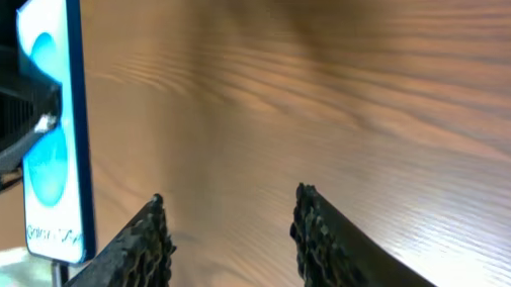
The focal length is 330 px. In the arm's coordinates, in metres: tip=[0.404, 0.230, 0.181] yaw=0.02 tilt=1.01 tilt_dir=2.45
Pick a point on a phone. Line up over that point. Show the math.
Phone: at (58, 190)
Where the gripper would land: (444, 188)
Gap right in the picture ≈ -0.117 m
Gap up in the picture ≈ 0.000 m
Picture right, in the arm's axes = (cos(yaw), sin(yaw)) = (cos(0.02), sin(0.02)) = (1.000, 0.020)
Picture up, in the arm's axes = (-sin(yaw), cos(yaw)) = (-0.020, 1.000)
Move = gap right * picture right + gap up * picture up = -0.117 * (1.000, 0.020) + 0.000 * (-0.020, 1.000) = (-0.117, -0.002) m
Goal = tip + move = (0.404, 0.230) + (-0.117, -0.002) = (0.287, 0.228) m
Length of the move = sqrt((-0.117)^2 + (-0.002)^2) = 0.117 m
Lined up to begin with (within 0.02 m)? 0.117 >= 0.02, so no
